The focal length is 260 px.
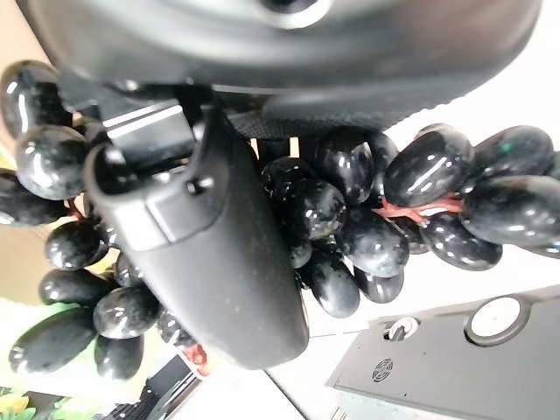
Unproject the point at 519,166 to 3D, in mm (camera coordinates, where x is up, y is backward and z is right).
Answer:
(15, -76, 71)

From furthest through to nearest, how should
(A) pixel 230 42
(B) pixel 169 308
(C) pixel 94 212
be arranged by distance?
(C) pixel 94 212 > (B) pixel 169 308 > (A) pixel 230 42

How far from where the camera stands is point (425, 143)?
7.4 cm

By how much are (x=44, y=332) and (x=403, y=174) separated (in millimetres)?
128

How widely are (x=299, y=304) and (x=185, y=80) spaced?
0.07 metres

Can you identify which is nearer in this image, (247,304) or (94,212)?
(247,304)

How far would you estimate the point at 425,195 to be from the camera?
76 millimetres

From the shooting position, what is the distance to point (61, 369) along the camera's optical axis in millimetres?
106

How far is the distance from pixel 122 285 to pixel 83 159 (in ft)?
0.16

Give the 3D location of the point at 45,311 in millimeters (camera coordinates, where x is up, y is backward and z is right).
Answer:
(-36, -100, -90)

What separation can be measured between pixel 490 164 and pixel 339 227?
0.05m

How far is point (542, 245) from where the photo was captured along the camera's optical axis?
0.07 m

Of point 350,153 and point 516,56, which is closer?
point 516,56

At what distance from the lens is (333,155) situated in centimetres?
8.0

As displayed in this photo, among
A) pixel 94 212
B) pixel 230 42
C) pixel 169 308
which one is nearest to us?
pixel 230 42

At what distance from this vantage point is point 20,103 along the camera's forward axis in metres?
0.08

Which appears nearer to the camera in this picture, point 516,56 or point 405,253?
point 516,56

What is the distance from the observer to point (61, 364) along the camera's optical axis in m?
0.09

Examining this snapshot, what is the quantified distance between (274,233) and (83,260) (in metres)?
0.07

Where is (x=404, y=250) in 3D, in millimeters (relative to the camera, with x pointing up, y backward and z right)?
(-10, -82, 40)

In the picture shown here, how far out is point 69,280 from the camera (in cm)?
9.8

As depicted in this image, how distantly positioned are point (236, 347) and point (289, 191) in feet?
0.17

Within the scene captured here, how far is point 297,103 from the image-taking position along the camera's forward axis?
0.06 metres
